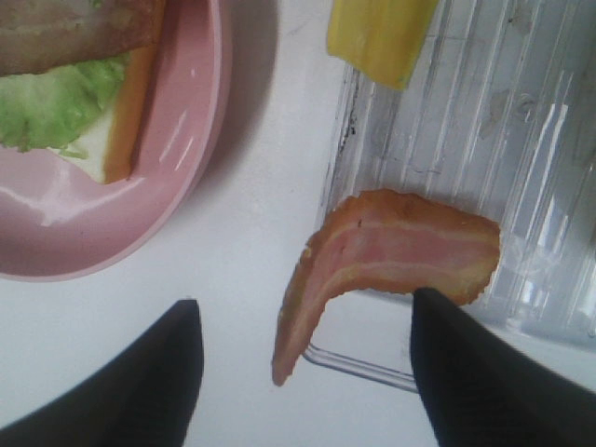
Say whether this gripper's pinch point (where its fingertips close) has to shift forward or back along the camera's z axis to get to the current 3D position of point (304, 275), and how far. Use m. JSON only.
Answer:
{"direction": "forward", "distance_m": 0.022}

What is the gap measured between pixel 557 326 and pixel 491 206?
6.1 centimetres

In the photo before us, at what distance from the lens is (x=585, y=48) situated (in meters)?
0.181

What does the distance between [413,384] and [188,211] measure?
138mm

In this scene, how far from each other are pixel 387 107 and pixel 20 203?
18.9 centimetres

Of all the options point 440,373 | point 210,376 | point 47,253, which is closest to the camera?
point 440,373

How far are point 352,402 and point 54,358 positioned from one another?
16.9cm

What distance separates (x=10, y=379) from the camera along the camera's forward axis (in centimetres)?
27.7

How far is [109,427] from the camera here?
65mm

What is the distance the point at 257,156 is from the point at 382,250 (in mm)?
72

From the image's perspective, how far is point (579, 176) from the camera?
19.2cm

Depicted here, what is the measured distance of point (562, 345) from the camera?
0.682 ft

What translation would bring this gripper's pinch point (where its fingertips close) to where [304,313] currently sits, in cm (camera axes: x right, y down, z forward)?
(0.2, 0.2, 2.7)

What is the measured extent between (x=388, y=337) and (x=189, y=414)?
0.136 m

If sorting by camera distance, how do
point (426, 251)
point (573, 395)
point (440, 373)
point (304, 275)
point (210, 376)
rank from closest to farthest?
point (573, 395) < point (440, 373) < point (304, 275) < point (426, 251) < point (210, 376)

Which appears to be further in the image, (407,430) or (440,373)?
(407,430)

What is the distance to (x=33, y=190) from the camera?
0.780ft

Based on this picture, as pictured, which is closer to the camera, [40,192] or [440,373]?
[440,373]

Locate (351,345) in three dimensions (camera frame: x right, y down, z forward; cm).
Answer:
(2.6, 6.8, 22.8)

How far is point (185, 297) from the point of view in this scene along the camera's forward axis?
24.1cm

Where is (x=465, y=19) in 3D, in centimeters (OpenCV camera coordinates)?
(6.7, -7.5, 18.7)

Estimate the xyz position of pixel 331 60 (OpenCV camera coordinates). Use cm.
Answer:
(1.5, -6.2, 19.9)

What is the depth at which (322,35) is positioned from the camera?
197 millimetres

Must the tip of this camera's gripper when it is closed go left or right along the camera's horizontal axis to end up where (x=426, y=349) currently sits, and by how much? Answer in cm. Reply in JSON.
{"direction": "right", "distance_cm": 2.9}

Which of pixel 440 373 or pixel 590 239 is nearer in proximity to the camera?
pixel 440 373

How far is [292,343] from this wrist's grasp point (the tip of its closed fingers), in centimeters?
2.9

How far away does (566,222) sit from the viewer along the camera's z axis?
197 mm
